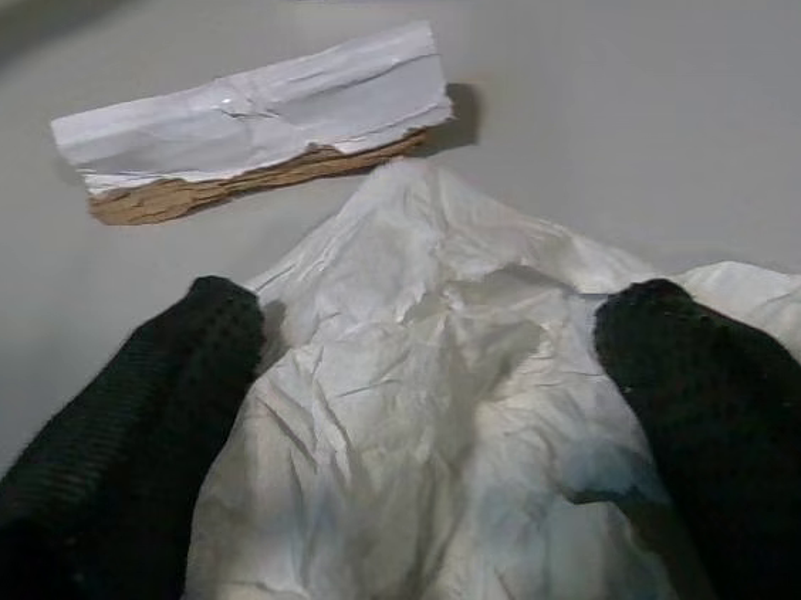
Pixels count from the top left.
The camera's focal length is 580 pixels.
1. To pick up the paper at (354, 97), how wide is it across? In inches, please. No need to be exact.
around 1 inch
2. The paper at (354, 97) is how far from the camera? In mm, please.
around 138 millimeters
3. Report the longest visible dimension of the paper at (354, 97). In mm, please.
around 94 millimeters
